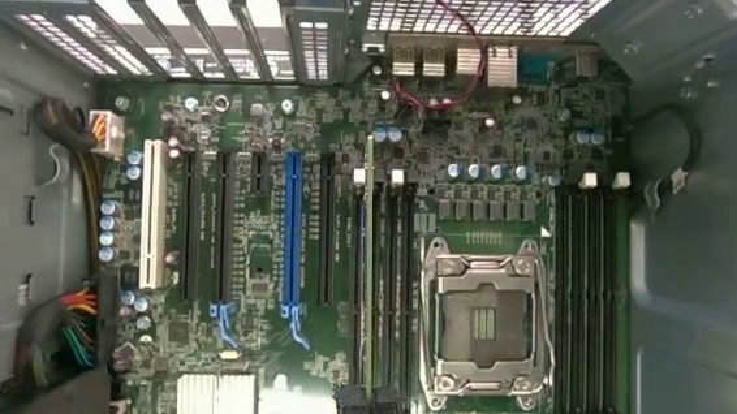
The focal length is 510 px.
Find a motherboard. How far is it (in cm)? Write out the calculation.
Location: (310, 241)
Endpoints: (121, 277), (626, 277)
Size in the image = 626 - 121 = 505 px
Real size ≈ 30.7 cm
Depth = focal length · real size / size in the image = 510 · 30.7 / 505 = 31.0 cm
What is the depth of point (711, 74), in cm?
24.5
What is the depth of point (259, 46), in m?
0.25
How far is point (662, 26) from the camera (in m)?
0.23
